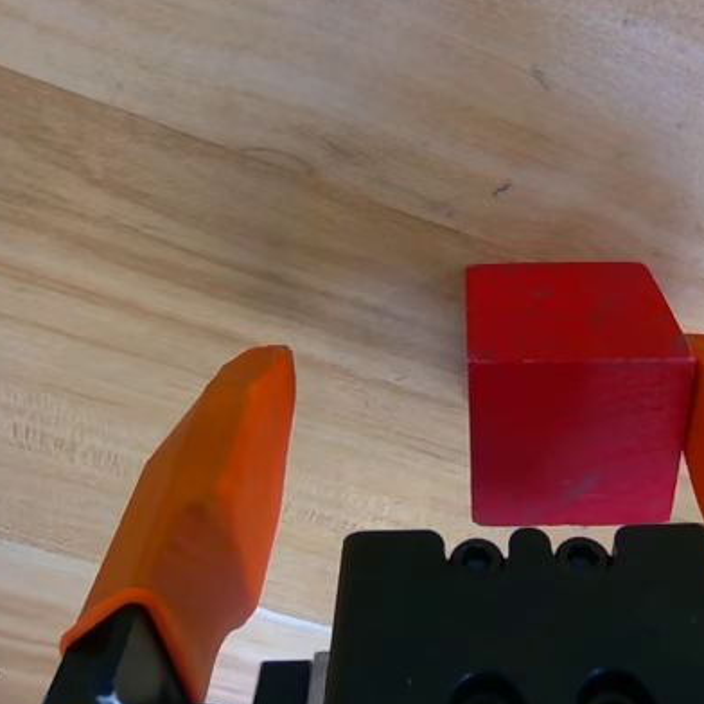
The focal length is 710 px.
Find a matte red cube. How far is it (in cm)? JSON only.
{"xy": [580, 361], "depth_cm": 11.8}
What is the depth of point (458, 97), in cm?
13.9
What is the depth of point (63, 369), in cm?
17.4
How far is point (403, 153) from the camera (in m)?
0.145
